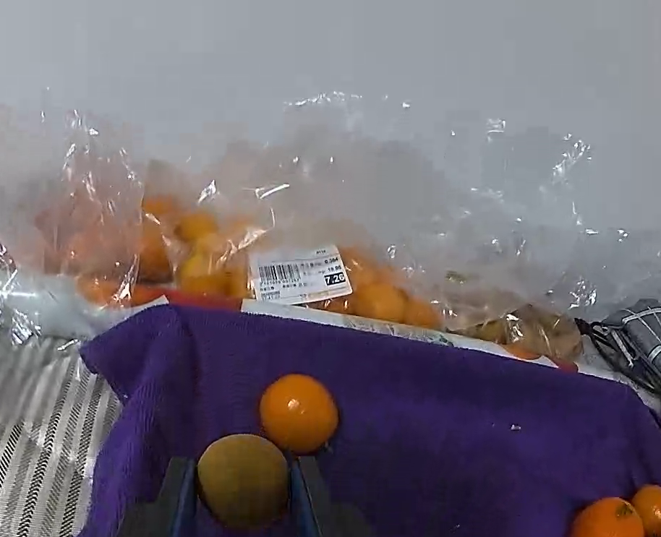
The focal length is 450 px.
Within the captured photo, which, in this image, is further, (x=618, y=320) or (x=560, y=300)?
(x=618, y=320)

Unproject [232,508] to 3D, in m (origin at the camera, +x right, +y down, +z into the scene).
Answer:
(-0.024, 0.061, 0.100)

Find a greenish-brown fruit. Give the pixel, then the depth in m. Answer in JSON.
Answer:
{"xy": [241, 488], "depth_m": 0.102}

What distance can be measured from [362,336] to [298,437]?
6.4 centimetres

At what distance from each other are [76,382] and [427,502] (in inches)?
6.66

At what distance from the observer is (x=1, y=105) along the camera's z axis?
0.817ft

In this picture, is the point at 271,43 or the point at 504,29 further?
the point at 504,29

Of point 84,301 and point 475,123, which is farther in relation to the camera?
point 475,123

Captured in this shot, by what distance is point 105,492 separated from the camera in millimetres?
103

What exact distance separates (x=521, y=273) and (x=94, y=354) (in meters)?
0.29

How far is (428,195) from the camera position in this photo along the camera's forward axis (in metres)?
0.31

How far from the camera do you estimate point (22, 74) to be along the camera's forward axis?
0.803 ft

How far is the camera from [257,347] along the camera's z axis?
193 millimetres

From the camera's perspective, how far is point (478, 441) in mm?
218

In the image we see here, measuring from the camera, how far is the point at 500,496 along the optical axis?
0.617ft

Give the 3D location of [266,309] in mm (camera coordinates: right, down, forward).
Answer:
(-32, 21, 221)

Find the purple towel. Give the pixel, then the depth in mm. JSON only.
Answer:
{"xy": [466, 434], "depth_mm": 220}

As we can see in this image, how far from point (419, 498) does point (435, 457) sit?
0.092 feet

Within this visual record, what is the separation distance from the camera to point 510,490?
19.3 cm
